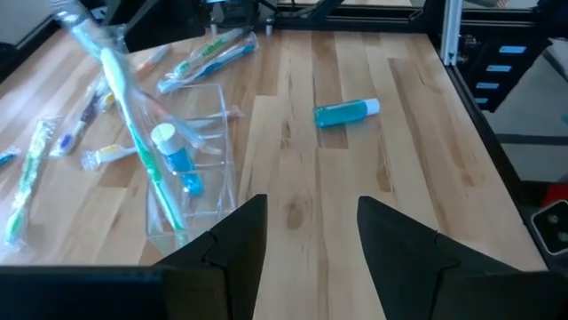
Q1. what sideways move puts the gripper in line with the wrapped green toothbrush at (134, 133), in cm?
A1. left 12.5 cm

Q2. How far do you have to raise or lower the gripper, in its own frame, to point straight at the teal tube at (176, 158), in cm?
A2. down 3.4 cm

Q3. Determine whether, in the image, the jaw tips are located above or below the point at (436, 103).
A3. below

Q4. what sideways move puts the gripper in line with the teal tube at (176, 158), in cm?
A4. left 11.4 cm

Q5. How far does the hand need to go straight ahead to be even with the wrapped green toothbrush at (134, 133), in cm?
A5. 11.4 cm

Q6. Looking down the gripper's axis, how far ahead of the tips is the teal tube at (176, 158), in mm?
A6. 159 mm

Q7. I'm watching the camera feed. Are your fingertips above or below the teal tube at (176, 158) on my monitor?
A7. below

